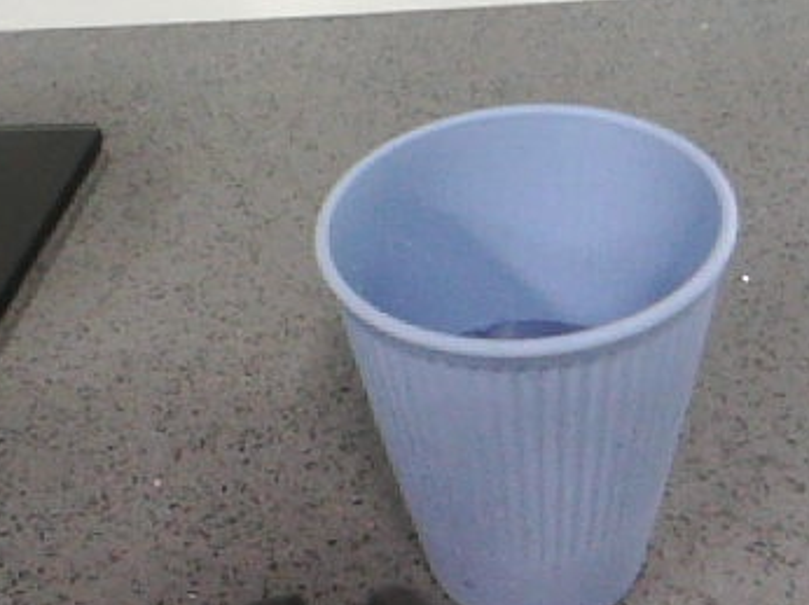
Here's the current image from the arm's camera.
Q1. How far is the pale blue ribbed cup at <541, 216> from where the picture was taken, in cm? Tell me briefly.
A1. The z-distance from the camera to the pale blue ribbed cup at <541, 216> is 26.6 cm.

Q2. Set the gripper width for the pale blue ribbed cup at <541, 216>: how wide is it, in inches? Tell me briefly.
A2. The breadth of the pale blue ribbed cup at <541, 216> is about 2.9 in.

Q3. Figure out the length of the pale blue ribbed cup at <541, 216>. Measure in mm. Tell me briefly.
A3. Along its longest axis, the pale blue ribbed cup at <541, 216> measures 112 mm.

